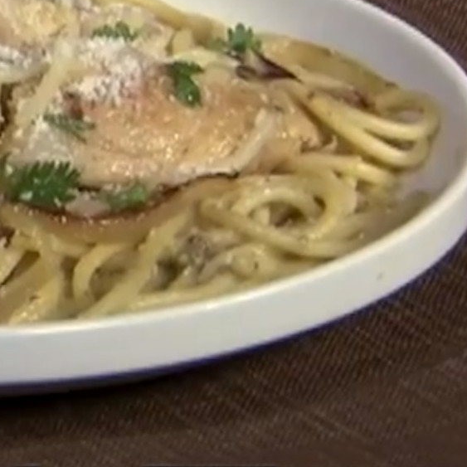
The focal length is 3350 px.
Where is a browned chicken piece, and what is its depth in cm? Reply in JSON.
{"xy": [170, 131], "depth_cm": 82.1}
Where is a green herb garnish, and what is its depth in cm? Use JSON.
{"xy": [33, 182], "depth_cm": 79.5}
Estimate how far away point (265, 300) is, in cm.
73.2
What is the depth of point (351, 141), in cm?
85.7
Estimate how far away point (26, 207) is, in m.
0.796
